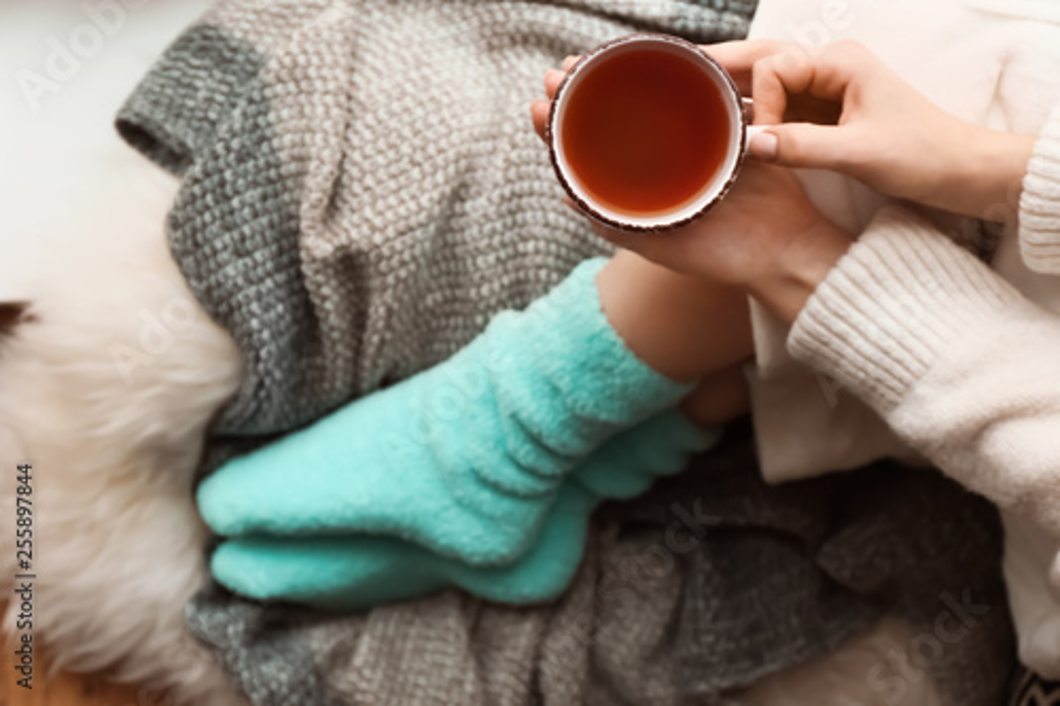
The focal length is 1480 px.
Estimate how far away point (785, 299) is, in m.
0.70
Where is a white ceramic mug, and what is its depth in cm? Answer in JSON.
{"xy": [709, 189], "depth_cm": 64.9}
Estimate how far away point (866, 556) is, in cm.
82.5
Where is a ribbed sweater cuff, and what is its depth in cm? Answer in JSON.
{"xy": [897, 308], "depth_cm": 67.0}
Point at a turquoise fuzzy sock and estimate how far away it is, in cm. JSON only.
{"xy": [429, 571], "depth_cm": 82.7}
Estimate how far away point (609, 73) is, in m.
0.65
